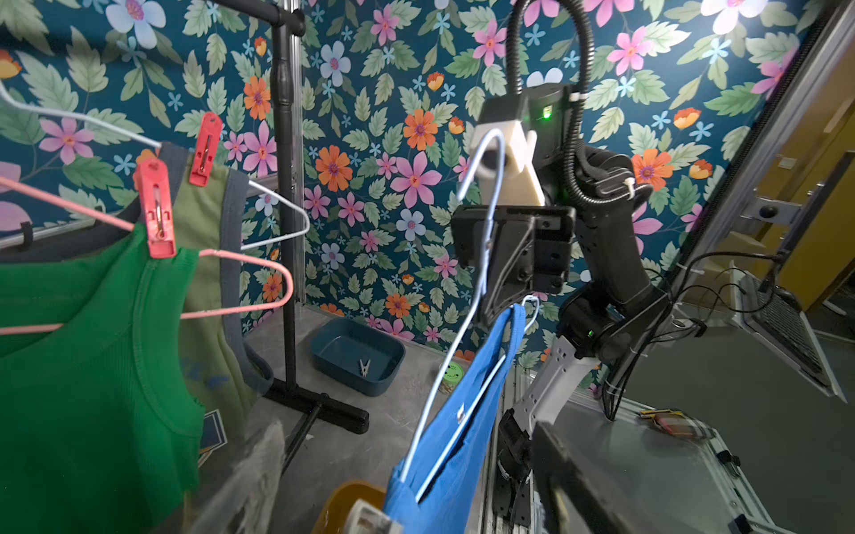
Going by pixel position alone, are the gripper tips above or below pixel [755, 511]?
above
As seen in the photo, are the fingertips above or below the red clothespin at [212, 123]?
below
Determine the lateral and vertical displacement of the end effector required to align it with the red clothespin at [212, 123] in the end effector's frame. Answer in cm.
left by 16.2 centimeters; up by 7.8 centimeters
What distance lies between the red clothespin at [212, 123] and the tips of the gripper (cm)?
27.0 centimeters
